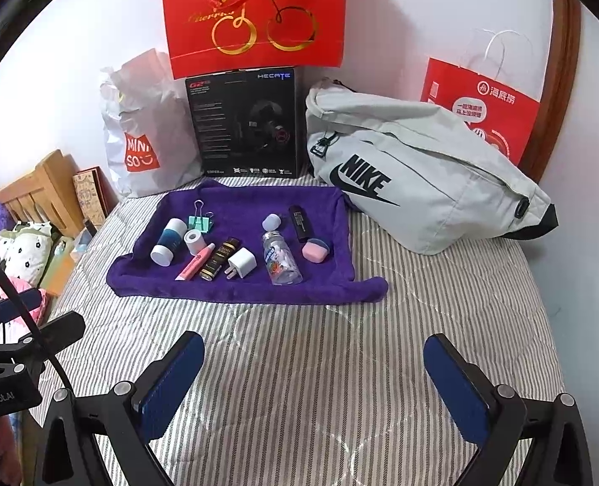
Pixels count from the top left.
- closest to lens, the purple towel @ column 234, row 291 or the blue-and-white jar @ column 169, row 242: the purple towel
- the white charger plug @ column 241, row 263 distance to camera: 33.7 cm
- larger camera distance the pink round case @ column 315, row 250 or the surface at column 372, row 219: the surface at column 372, row 219
